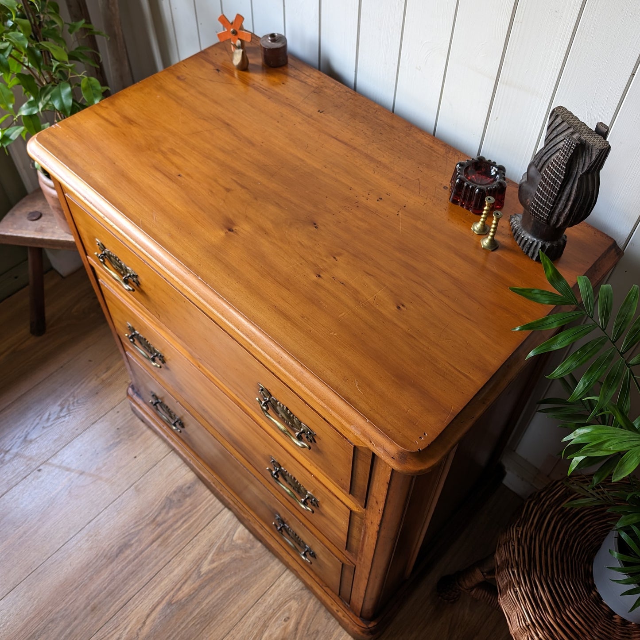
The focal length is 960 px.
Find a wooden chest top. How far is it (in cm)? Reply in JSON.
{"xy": [316, 242], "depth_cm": 148.9}
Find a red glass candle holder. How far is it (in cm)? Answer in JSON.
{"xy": [477, 184], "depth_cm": 151.9}
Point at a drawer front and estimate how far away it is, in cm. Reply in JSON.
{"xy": [229, 362], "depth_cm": 155.0}
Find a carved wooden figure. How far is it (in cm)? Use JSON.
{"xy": [559, 183], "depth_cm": 136.3}
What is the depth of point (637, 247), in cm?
155.2
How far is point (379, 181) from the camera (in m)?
1.580
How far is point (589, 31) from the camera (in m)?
1.416
